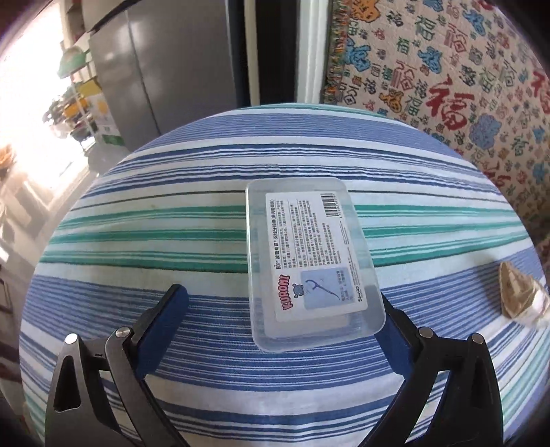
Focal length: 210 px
1. what is the distance from camera to the surface at (231,102) minus the distance to the surface at (200,209)
Report lengths in inches. Just the number.
13.2
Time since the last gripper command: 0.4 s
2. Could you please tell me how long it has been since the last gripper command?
It has been 0.4 s since the last gripper command.
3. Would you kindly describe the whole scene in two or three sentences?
A rounded table with a blue, green and white striped covering fills most of the view, and a clear plastic container with a white label lies near its middle. Black gripper fingers appear at the bottom, and part of a crumpled, light brown object is at the right edge. Behind the table are a tall grey appliance that looks like a fridge and a patterned fabric with red and blue designs.
4. What's the distance from my viewpoint to the surface at (161,220)? Report lengths in inches. Just the number.
5.1
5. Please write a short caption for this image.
A labelled plastic box on a striped tabletop in front of a robot gripper.
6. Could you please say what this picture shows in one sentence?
A translucent plastic box with a printed label lies on a table with a striped covering, with two black gripper fingers reaching in from the bottom of the view.
7. Which is farther out, the grey fridge @ (165,69) or the striped tablecloth @ (172,220)?
grey fridge
